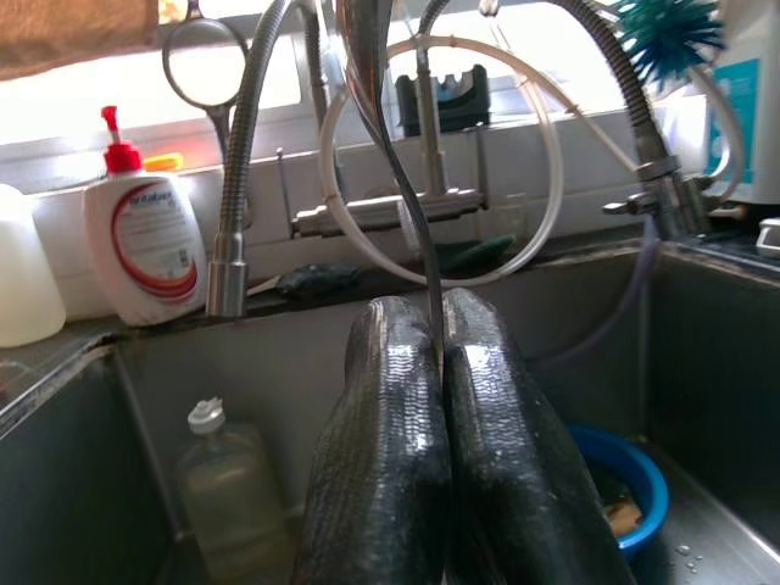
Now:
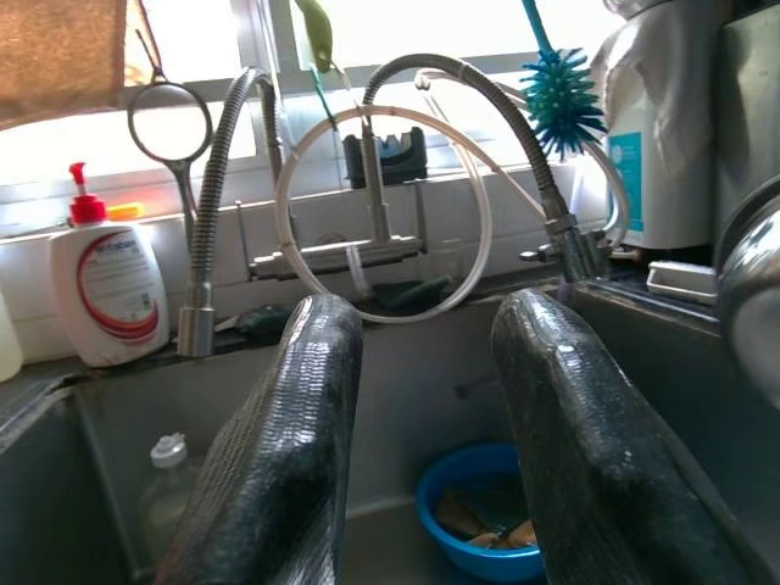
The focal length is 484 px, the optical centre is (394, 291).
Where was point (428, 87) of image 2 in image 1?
[495, 12]
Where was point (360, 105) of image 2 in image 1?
[415, 35]
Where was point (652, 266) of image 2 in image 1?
[765, 224]
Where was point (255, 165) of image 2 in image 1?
[300, 113]
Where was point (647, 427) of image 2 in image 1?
on the gripper
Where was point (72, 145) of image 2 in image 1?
[109, 91]
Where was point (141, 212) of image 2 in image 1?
[181, 164]
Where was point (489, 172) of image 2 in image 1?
[562, 116]
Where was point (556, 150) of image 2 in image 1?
[655, 77]
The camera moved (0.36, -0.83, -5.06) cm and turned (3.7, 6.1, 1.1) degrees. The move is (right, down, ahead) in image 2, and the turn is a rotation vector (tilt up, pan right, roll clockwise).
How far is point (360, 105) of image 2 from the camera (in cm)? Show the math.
In image 1: (415, 35)
Lens distortion: small
Without the rotation = (415, 35) rotated by (-3.7, -6.1, -1.1) degrees = (359, 74)
Parallax in y = 74 - 105 = -31 px
Pixels from centre = 74 - 291 = -217 px
Depth = (focal length · move down - pixels from centre · move ahead) / parallax = (484 · (-0.83) - (-217) · (-5.06)) / (-31) = (-401.72 - 1098.02) / (-31) = -1499.74 / (-31) = 48.4 cm
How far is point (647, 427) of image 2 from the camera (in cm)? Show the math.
In image 1: it moves with the camera, so can't triangulate
Depth ≈ 6.0 cm
